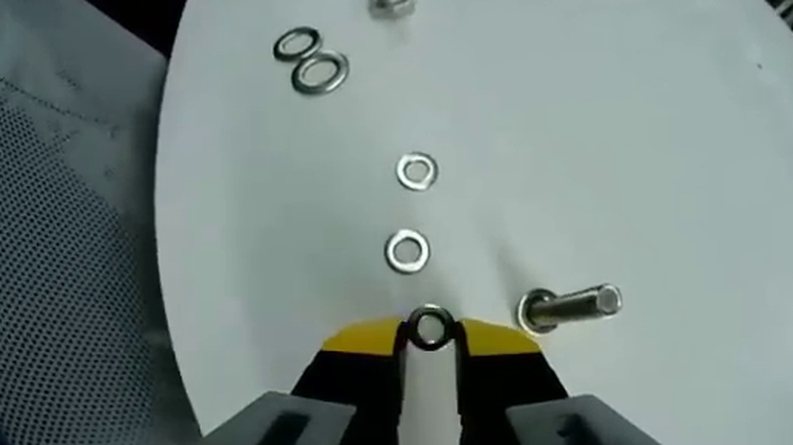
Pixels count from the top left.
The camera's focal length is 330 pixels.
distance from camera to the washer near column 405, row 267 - 13.7 cm
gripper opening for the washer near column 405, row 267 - 1.9 cm
